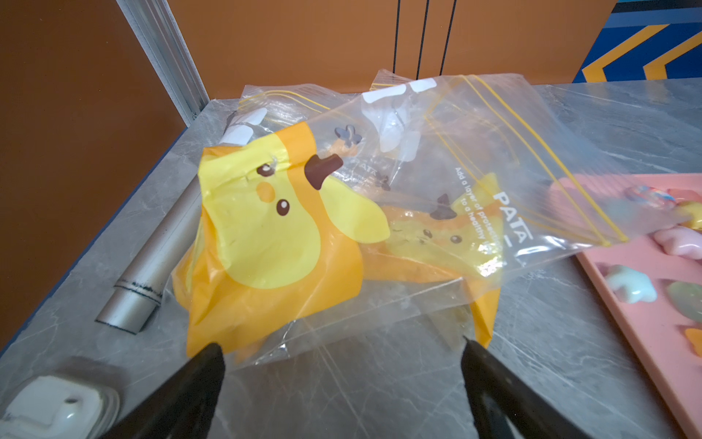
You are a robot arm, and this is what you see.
Please tell me the depth of the spot at pixel x=533, y=230 as seen from the camera. Answer in a sentence.
The picture puts the spot at pixel x=533, y=230 at a depth of 10.3 centimetres.
Let me know whether the spot at pixel x=465, y=31 is farther from the camera than 70 centimetres.
nope
So how far away from us is the spot at pixel x=622, y=300 in this picture? Answer in a sentence.
The spot at pixel x=622, y=300 lies at roughly 15.4 centimetres from the camera.
